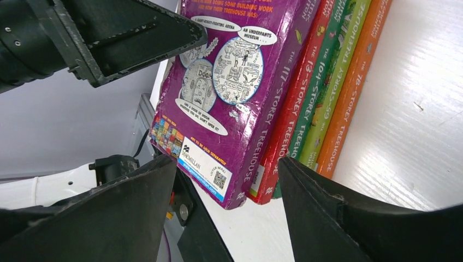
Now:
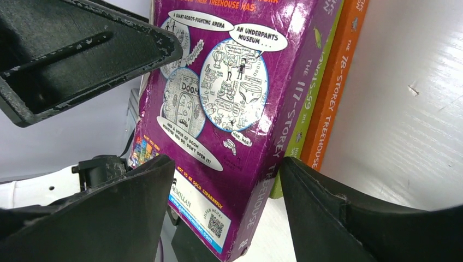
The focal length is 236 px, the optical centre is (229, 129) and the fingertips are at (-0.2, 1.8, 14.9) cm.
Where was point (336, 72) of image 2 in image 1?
[352, 88]
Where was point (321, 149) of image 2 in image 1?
[335, 155]
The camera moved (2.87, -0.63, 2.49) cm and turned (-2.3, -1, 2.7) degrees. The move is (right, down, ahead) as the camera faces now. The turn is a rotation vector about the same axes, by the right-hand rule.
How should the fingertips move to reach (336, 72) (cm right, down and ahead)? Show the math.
Same point in image 1: (352, 88)
Lens distortion: small
With the camera's turn undone = (352, 88) rotated by (2.3, 1, -2.7) degrees = (356, 72)
Disparity in x = 356 - 336 = 20 px
Pixels from centre = 356 - 229 = 127 px
Depth = (focal length * move right - pixels from centre * move ahead) / disparity = (236 * 2.87 - 127 * 2.49) / 20 = (677.32 - 316.23) / 20 = 361.09 / 20 = 18.1 cm
Right of the camera = (x - centre x) * depth / focal length = (336 - 229) * 18.1 / 236 = 8.2 cm
Down from the camera = (y - centre y) * depth / focal length = (72 - 129) * 18.1 / 236 = -4.4 cm
From the fingertips = (right, down, depth) - fingertips = (8.2, -4.4, 18.1) - (-0.2, 1.8, 14.9) = (8.4, -6.2, 3.2) cm
If I closed now, would that point be between the fingertips? no
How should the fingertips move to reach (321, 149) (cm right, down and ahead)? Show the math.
Same point in image 1: (335, 155)
Lens distortion: small
With the camera's turn undone = (335, 155) rotated by (2.3, 1, -2.7) degrees = (341, 140)
Disparity in x = 341 - 321 = 20 px
Pixels from centre = 341 - 229 = 112 px
Depth = (focal length * move right - pixels from centre * move ahead) / disparity = (236 * 2.87 - 112 * 2.49) / 20 = (677.32 - 278.88) / 20 = 398.44 / 20 = 19.9 cm
Right of the camera = (x - centre x) * depth / focal length = (321 - 229) * 19.9 / 236 = 7.8 cm
Down from the camera = (y - centre y) * depth / focal length = (149 - 129) * 19.9 / 236 = 1.7 cm
From the fingertips = (right, down, depth) - fingertips = (7.8, 1.7, 19.9) - (-0.2, 1.8, 14.9) = (8.0, -0.1, 5.0) cm
If I closed now, would that point be between the fingertips? no
